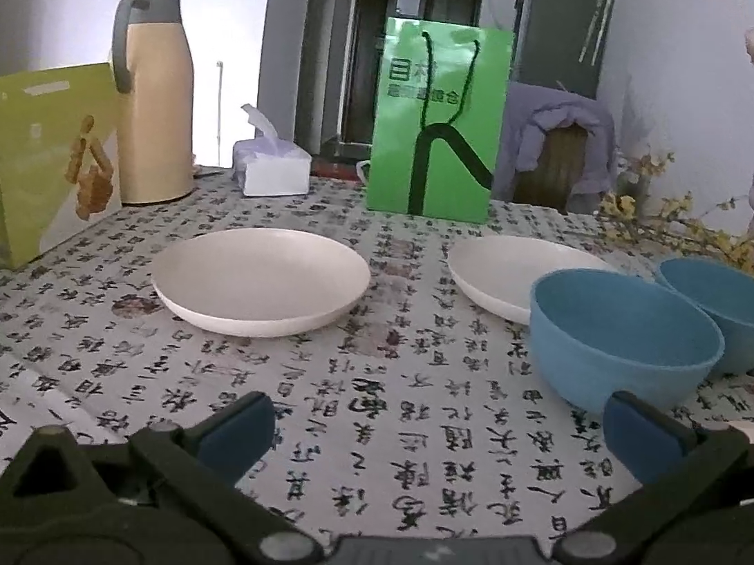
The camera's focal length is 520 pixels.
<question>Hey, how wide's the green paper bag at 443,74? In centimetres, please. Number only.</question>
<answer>17.5</answer>
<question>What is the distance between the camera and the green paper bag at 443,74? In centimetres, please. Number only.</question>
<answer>67.8</answer>
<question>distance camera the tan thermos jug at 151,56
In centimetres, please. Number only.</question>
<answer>57.8</answer>
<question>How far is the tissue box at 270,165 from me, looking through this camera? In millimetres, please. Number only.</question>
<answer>725</answer>
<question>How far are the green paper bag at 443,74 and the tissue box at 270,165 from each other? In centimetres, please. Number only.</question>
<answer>28.3</answer>
